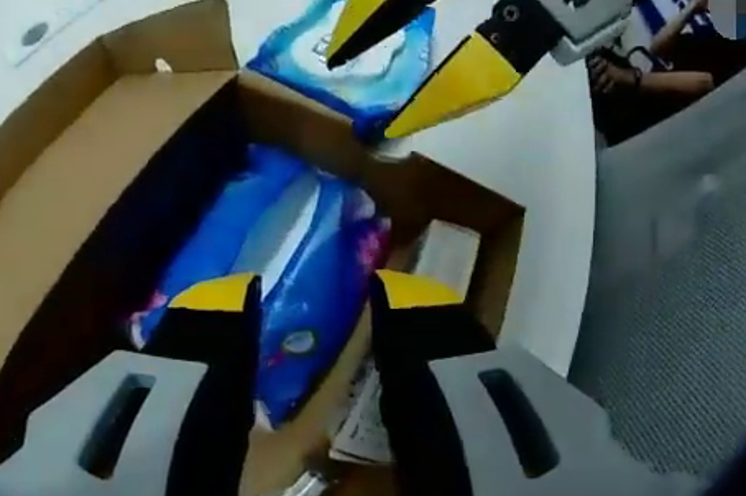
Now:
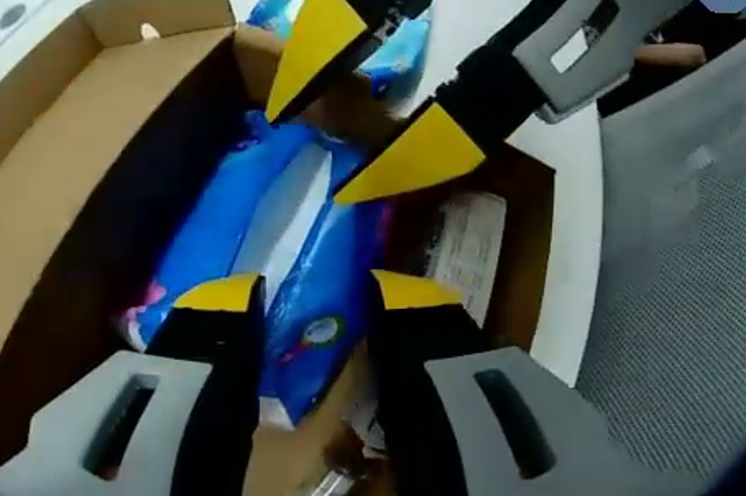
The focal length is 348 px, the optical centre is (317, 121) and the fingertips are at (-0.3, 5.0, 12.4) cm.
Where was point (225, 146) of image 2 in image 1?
[227, 176]
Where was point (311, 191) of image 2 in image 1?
[298, 220]
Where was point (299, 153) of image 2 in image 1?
[291, 184]
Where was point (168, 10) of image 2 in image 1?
[179, 49]
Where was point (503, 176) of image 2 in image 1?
[477, 210]
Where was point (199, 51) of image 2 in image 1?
[209, 88]
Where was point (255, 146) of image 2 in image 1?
[253, 178]
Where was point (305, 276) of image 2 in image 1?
[287, 292]
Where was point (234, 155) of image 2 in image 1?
[234, 184]
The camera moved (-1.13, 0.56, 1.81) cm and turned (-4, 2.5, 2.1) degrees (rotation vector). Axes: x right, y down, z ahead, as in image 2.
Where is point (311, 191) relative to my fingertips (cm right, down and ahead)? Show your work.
Match in image 1: (298, 220)
Lens distortion: small
With the camera's turn undone = (298, 220) rotated by (4, -2.5, -2.1) degrees = (286, 195)
Disparity in x = 286 - 311 = -25 px
Pixels from centre = 286 - 317 = -31 px
Depth = (focal length · move right - pixels from centre · move ahead) / disparity = (348 · (-1.13) - (-31) · 1.81) / (-25) = (-393.24 - (-56.11)) / (-25) = -337.13 / (-25) = 13.5 cm
Right of the camera = (x - centre x) · depth / focal length = (311 - 317) · 13.5 / 348 = -0.2 cm
Down from the camera = (y - centre y) · depth / focal length = (191 - 121) · 13.5 / 348 = 2.7 cm
Offset = (right, down, depth) - fingertips = (-0.2, 2.7, 13.5) - (-0.3, 5.0, 12.4) = (0.1, -2.3, 1.1) cm
Between the fingers? no
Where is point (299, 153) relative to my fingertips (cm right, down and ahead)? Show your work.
Match in image 1: (291, 184)
Lens distortion: small
With the camera's turn undone = (291, 184) rotated by (4, -2.5, -2.1) degrees = (278, 161)
Disparity in x = 278 - 299 = -21 px
Pixels from centre = 278 - 317 = -39 px
Depth = (focal length · move right - pixels from centre · move ahead) / disparity = (348 · (-1.13) - (-39) · 1.81) / (-21) = (-393.24 - (-70.59)) / (-21) = -322.65 / (-21) = 15.4 cm
Right of the camera = (x - centre x) · depth / focal length = (299 - 317) · 15.4 / 348 = -0.8 cm
Down from the camera = (y - centre y) · depth / focal length = (153 - 121) · 15.4 / 348 = 1.4 cm
Offset = (right, down, depth) - fingertips = (-0.8, 1.4, 15.4) - (-0.3, 5.0, 12.4) = (-0.5, -3.6, 3.0) cm
Between the fingers? no
